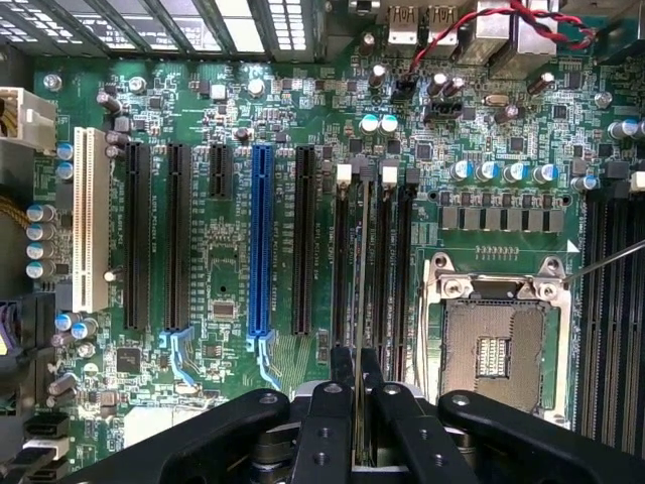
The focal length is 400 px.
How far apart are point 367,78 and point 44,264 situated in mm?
182

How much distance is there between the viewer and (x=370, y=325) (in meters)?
0.196

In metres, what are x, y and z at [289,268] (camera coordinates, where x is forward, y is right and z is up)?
(0.197, -0.016, -0.011)

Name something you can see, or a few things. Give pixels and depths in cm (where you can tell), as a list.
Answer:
- green motherboard (232, 132): 19.5 cm
- ram (358, 304)
- open CPU socket (494, 344): 19.6 cm

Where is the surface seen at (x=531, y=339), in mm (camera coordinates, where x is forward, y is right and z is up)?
(196, 104, -46)

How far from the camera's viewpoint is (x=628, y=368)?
19.3 centimetres

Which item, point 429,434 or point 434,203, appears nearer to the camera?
point 429,434

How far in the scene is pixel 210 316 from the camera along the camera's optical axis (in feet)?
0.650

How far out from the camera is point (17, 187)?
19.2cm

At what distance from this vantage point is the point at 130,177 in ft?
0.609

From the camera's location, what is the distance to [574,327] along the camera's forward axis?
0.197 meters

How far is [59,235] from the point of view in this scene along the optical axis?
196mm

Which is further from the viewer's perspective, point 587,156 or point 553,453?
point 587,156

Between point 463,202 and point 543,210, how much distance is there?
1.54 inches

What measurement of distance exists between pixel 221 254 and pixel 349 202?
6.8 cm

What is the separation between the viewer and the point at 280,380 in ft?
0.652

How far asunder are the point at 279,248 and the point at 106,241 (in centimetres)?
8.5
